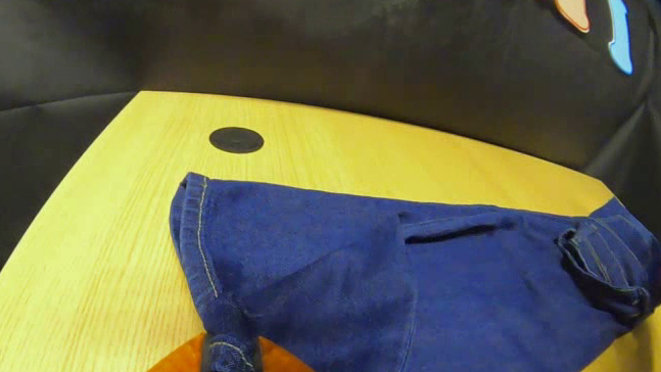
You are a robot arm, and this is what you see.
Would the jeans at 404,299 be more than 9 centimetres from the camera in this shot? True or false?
True

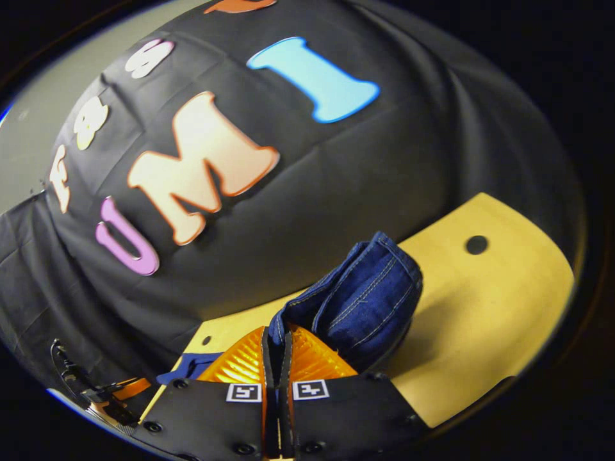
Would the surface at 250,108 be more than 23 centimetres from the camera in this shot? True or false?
True

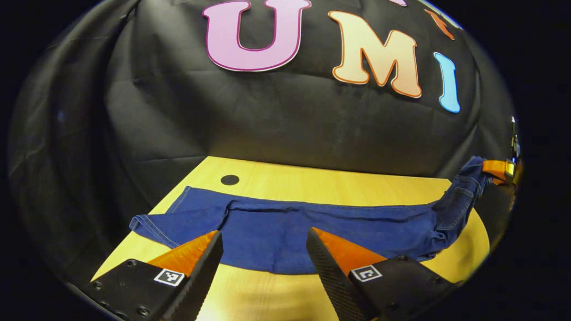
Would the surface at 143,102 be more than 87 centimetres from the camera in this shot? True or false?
False

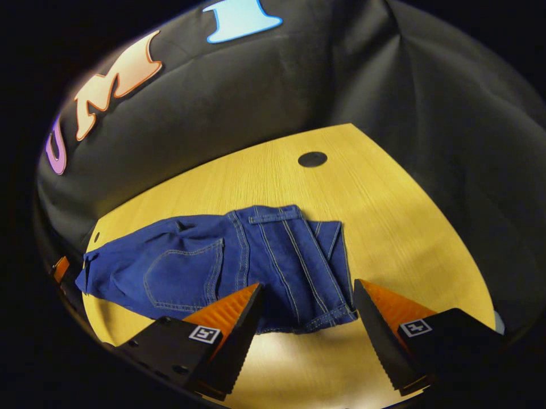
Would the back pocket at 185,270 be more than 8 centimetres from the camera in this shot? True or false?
True

